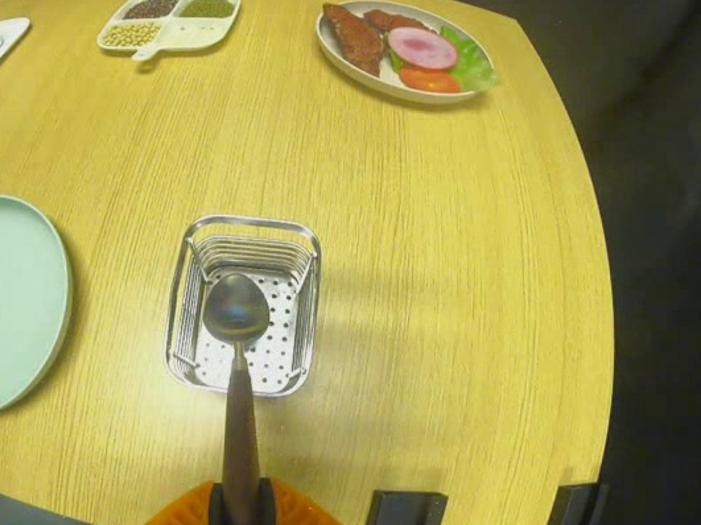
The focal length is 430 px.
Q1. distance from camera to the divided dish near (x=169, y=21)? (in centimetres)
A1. 42 cm

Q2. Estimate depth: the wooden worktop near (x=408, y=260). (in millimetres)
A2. 351 mm

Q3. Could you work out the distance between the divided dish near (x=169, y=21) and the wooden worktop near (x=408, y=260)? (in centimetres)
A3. 42 cm

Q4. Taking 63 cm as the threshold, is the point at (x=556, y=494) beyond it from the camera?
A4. No

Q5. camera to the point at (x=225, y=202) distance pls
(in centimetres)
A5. 34 cm

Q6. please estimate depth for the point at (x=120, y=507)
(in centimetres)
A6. 23 cm

